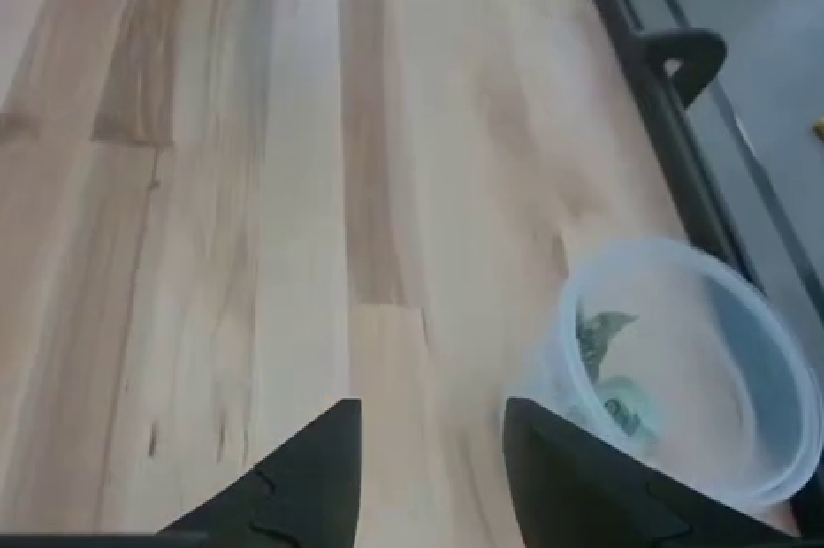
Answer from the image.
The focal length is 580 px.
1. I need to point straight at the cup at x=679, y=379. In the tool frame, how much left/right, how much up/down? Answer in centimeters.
Right by 12.3 cm, then down by 5.8 cm.
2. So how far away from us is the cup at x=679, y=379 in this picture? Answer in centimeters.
Approximately 25.5 cm.
